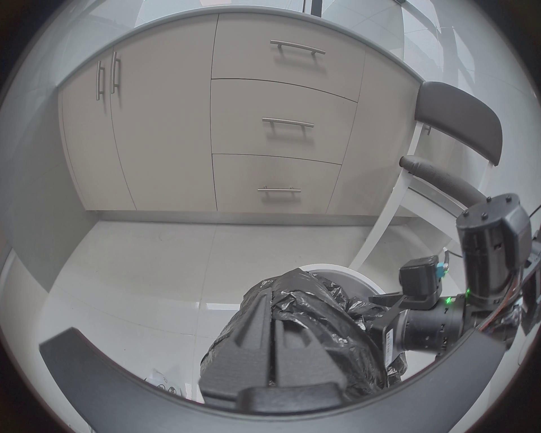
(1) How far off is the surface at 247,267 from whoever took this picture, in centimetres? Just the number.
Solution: 49.2
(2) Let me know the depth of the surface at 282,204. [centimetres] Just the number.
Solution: 56.6
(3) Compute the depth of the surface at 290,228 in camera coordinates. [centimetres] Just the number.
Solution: 69.2
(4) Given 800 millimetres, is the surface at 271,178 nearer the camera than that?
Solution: yes
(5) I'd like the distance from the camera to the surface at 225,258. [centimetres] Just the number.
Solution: 51.2
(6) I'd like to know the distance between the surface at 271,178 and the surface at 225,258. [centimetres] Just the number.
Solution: 33.1
